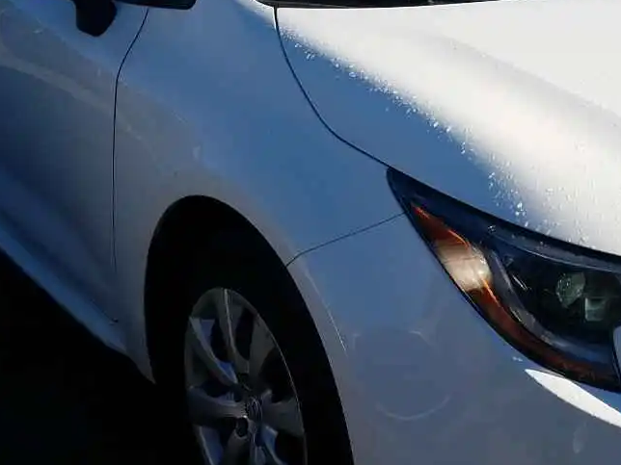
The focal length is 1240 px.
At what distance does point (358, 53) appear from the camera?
2.38 m

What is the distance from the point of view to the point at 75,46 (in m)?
3.01

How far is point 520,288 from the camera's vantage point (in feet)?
6.35

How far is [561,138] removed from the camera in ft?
6.93

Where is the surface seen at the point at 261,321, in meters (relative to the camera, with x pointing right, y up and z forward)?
(-0.09, -0.17, 2.38)

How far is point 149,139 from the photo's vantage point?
266 centimetres

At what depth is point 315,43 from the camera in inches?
95.2

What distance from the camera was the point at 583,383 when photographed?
1878 mm

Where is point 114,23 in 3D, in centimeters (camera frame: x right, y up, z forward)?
(-44, 48, 288)

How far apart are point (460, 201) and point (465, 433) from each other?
37cm

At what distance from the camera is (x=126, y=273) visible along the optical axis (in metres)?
2.85

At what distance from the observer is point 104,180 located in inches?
114

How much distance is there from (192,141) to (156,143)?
0.15 meters

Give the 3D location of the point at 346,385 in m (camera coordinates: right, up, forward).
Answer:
(0.06, -0.26, 2.12)
